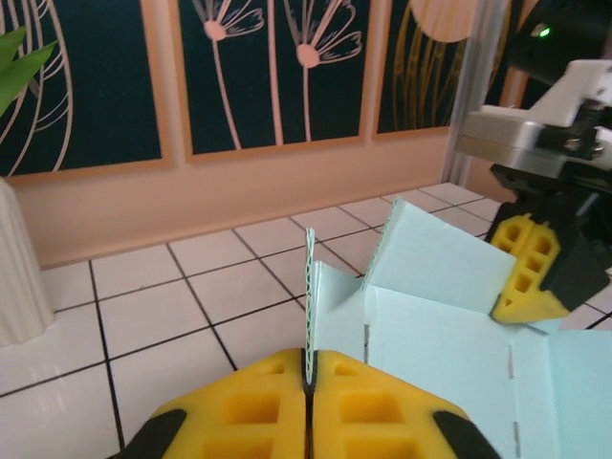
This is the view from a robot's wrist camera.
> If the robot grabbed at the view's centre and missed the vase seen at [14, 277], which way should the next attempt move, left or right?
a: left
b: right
a
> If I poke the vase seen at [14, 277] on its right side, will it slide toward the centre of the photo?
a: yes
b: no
b
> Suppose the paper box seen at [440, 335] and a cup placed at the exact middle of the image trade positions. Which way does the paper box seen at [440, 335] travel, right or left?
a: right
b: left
b
